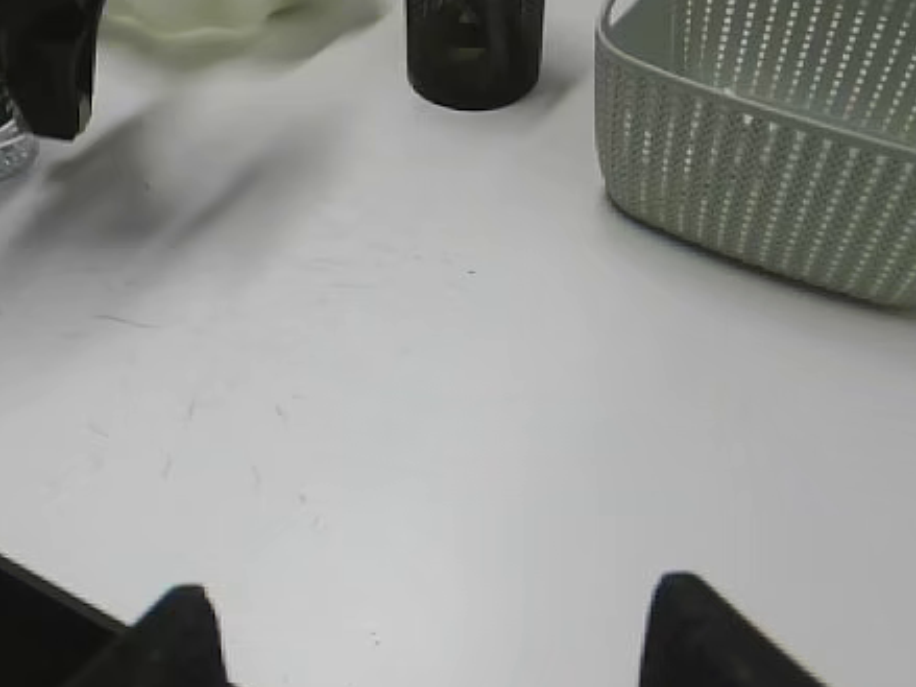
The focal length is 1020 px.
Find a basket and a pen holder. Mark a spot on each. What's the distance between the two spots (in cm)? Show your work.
Basket: pixel (839, 138), depth: about 41.1 cm
Pen holder: pixel (474, 32), depth: about 54.6 cm
Offset in the image plane: about 17.2 cm
Depth offset = 54.6 - 41.1 = 13.5 cm
Straight-line distance = sqrt(offset in the image plane^2 + depth offset^2) = sqrt(17.2^2 + 13.5^2) = 21.9 cm
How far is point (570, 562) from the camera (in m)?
0.39
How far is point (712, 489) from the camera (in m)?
0.41
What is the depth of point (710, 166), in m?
0.45
